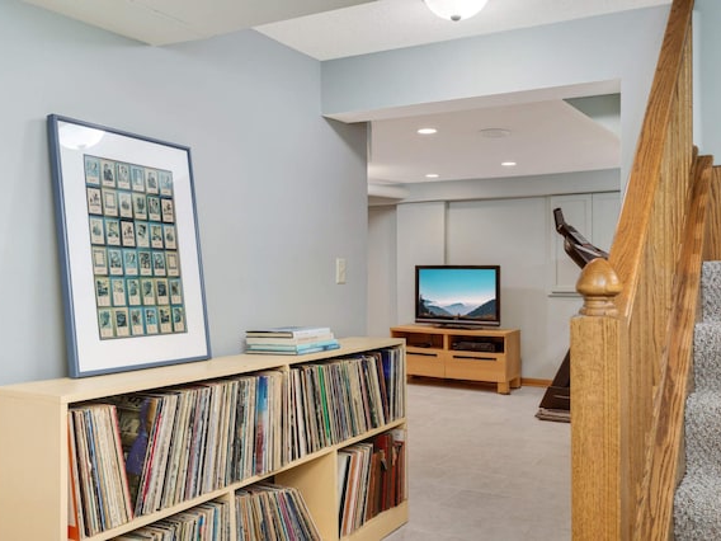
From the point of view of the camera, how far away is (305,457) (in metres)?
2.48

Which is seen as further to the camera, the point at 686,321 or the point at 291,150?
the point at 291,150

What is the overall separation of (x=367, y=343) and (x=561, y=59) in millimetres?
1446

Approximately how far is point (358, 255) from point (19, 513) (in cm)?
208

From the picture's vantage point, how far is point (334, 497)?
2.67 meters

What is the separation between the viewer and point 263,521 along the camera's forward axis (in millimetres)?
2349

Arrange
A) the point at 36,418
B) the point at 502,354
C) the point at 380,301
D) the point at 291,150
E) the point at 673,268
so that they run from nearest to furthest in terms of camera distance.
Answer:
the point at 36,418, the point at 673,268, the point at 291,150, the point at 502,354, the point at 380,301

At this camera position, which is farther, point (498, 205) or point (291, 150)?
point (498, 205)

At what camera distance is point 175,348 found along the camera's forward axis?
2227mm

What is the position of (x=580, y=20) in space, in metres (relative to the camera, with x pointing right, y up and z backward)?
(0.87, 0.99, -2.62)

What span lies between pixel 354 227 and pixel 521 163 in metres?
3.38

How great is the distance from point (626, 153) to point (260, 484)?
6.27 feet

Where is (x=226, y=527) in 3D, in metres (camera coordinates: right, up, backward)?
(-0.43, -0.82, -2.12)

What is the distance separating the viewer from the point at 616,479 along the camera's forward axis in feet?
3.84

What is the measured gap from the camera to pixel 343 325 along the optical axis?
10.9 ft

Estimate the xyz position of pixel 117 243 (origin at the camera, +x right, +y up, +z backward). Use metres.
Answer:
(-0.75, 0.08, -2.04)

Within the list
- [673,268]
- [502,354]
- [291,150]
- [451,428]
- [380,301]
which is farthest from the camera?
[380,301]

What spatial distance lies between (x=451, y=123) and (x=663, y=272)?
3007 millimetres

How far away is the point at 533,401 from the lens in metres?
6.48

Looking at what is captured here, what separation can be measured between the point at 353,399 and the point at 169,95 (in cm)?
139

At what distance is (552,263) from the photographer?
24.0 feet

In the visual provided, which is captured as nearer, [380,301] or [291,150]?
[291,150]

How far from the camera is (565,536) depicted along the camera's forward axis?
305 centimetres
